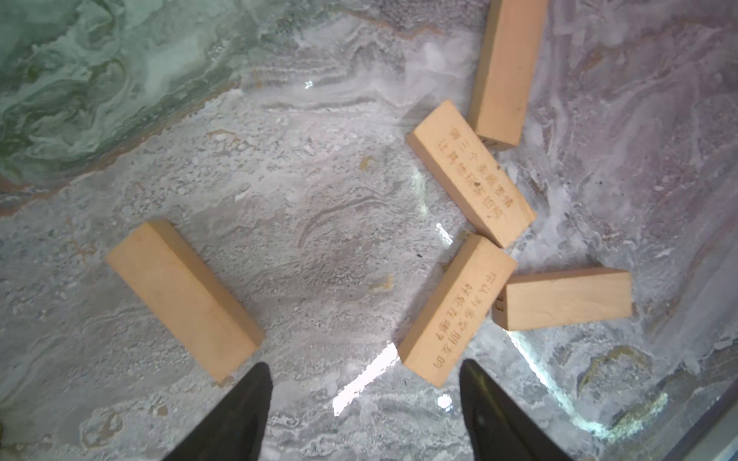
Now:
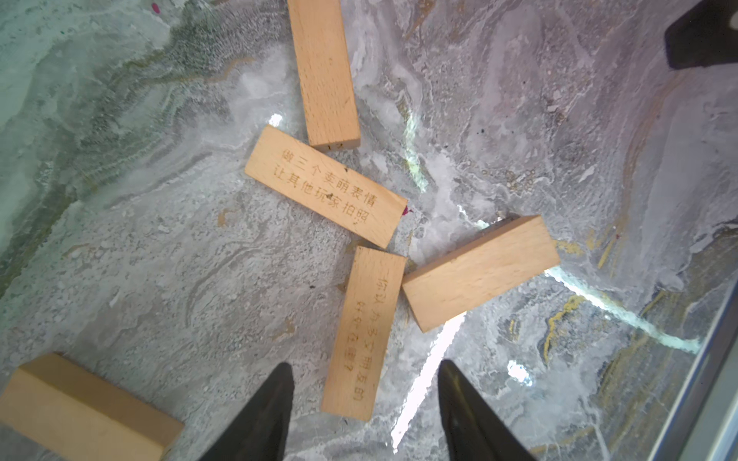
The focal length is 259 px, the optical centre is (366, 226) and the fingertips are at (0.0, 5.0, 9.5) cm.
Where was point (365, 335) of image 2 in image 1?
[462, 314]
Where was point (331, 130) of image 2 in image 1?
[496, 129]
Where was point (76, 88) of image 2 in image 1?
out of view
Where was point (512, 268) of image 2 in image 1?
[595, 306]
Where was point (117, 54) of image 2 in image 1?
out of view
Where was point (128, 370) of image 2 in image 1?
[231, 264]
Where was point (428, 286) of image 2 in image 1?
[524, 293]
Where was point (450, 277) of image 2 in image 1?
[544, 293]
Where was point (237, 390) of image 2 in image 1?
[323, 320]
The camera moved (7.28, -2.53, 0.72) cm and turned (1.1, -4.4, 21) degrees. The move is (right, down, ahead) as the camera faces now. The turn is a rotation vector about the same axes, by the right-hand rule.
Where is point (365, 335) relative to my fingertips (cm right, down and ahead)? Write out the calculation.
Same point in image 1: (462, 314)
Lens distortion: small
Without the rotation = (462, 314) rotated by (-1.1, 4.4, -21) degrees = (513, 277)
Shift in x = 513 − 365 = 148 px
Pixels from centre = 513 − 366 = 147 px
Depth = (focal length × move right − pixels from centre × move ahead) / shift = (259 × 7.28 − 147 × 0.72) / 148 = (1885.52 − 105.84) / 148 = 1779.68 / 148 = 12.0 cm
Right of the camera ≈ 0.0 cm
Down from the camera ≈ 4.7 cm
From the fingertips = (right, down, depth) − fingertips = (0.0, 4.7, 12.0) − (0.0, 5.0, 9.5) = (0.0, -0.3, 2.5) cm
Would the fingertips close on that exact spot? no
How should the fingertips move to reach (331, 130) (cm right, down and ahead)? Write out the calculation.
Same point in image 1: (496, 129)
Lens distortion: small
Without the rotation = (496, 129) rotated by (-1.1, 4.4, -21) degrees = (476, 86)
Shift in x = 476 − 331 = 145 px
Pixels from centre = 476 − 366 = 110 px
Depth = (focal length × move right − pixels from centre × move ahead) / shift = (259 × 7.28 − 110 × 0.72) / 145 = (1885.52 − 79.2) / 145 = 1806.32 / 145 = 12.5 cm
Right of the camera ≈ -1.7 cm
Down from the camera ≈ -4.3 cm
From the fingertips = (right, down, depth) − fingertips = (-1.7, -4.3, 12.5) − (0.0, 5.0, 9.5) = (-1.7, -9.3, 3.0) cm
Would the fingertips close on that exact spot? no
